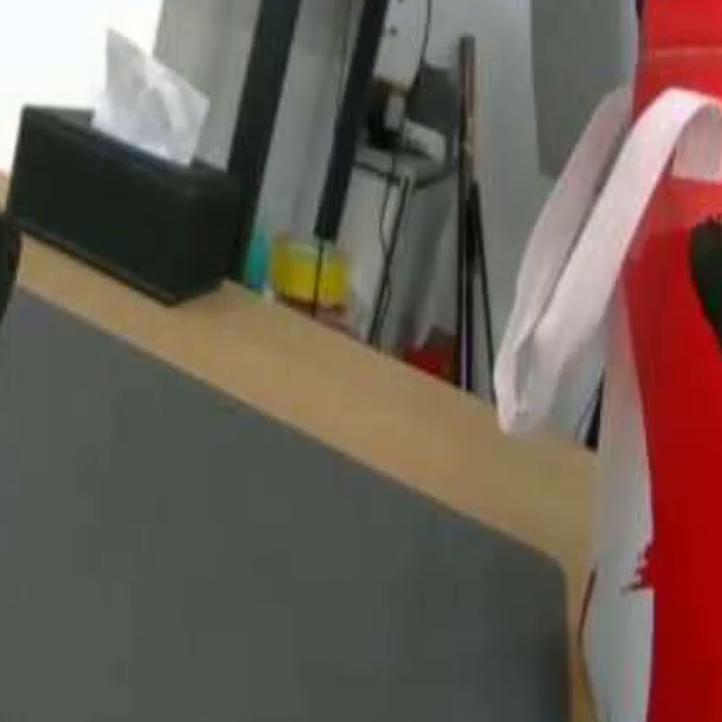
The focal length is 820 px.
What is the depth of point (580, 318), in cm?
31.1
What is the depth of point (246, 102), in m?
1.13
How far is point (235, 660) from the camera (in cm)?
39.6
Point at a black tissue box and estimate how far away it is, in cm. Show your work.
Position in the image: (153, 220)
Endpoints: (15, 158), (231, 253)
Span in pixels = sqrt((231 - 15)^2 + (253 - 158)^2) = 236 px
Real span ≈ 23.6 cm
Distance from the camera = focal length * real span / span in pixels = 820 * 23.6 / 236 = 82.0 cm
